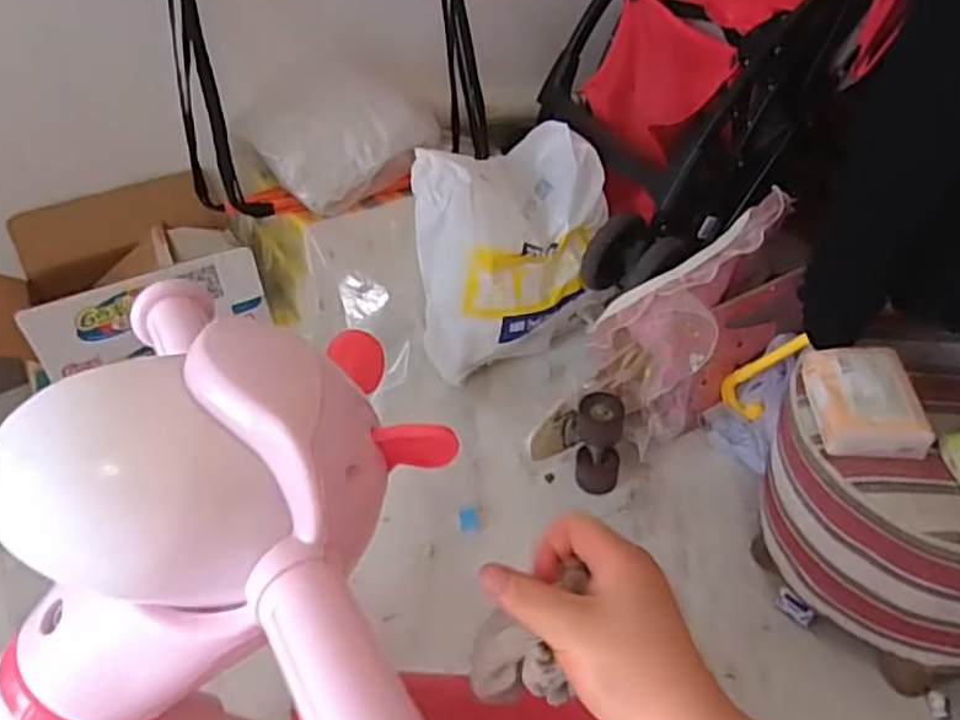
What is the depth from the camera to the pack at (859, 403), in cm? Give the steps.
Edge pixels: (803, 354), (924, 457)
True span across the line of sight ≈ 15.4 cm
Span in pixels = √((924 - 803)² + (457 - 354)²) = 159 px
Focal length ≈ 730 px
Distance from the camera = focal length · true span / span in pixels = 730 · 15.4 / 159 = 70.7 cm
